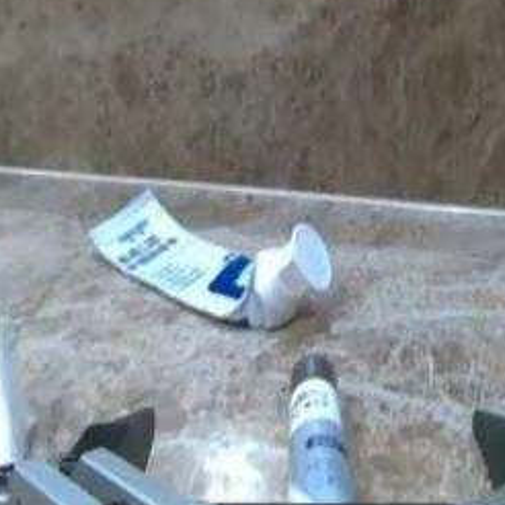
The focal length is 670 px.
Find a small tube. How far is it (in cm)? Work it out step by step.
Pixel: (319, 444)
Opposite edges: (290, 429), (343, 429)
Size in pixels = 343 − 290 = 53 px
Physical size ≈ 2.1 cm
Distance = focal length × physical size / size in pixels = 670 × 2.1 / 53 = 26.5 cm
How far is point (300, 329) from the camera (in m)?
0.343
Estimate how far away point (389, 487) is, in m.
0.264
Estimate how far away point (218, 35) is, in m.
0.436
